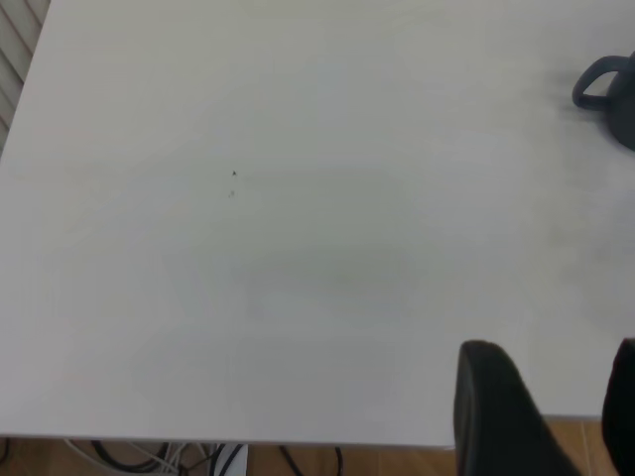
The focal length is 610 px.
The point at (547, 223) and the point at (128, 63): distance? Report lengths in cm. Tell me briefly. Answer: Close to 43.6 cm.
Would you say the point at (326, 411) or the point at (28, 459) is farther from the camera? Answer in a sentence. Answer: The point at (28, 459) is the more distant one.
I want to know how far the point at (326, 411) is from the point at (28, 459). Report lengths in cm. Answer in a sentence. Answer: My estimate is 117.4 cm.
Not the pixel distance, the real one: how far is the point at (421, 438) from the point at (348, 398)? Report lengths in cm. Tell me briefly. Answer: Around 6.1 cm.
